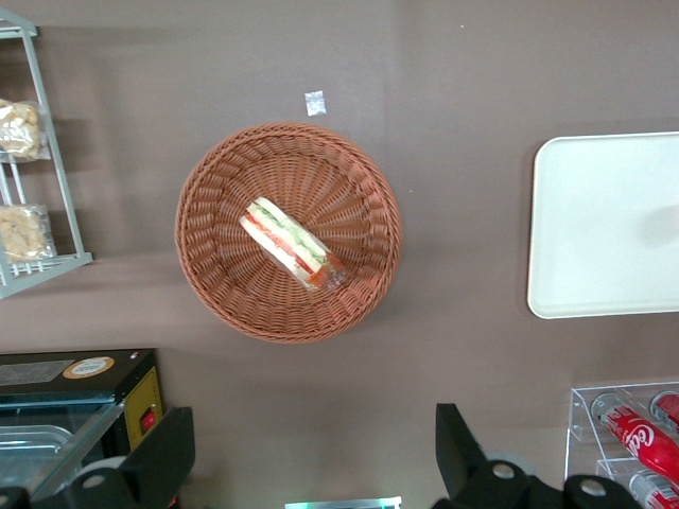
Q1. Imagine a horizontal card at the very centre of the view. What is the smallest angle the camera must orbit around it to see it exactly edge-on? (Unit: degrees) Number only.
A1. 78

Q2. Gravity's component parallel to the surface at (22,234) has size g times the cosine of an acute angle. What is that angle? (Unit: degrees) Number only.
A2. 83

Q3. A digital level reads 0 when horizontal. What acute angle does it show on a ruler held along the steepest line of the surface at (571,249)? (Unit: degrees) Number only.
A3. 1

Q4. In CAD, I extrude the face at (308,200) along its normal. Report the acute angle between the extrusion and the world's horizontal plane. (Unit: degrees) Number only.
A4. 90

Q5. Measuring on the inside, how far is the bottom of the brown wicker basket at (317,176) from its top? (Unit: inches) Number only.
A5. 2

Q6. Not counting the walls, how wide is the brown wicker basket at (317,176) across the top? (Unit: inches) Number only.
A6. 11

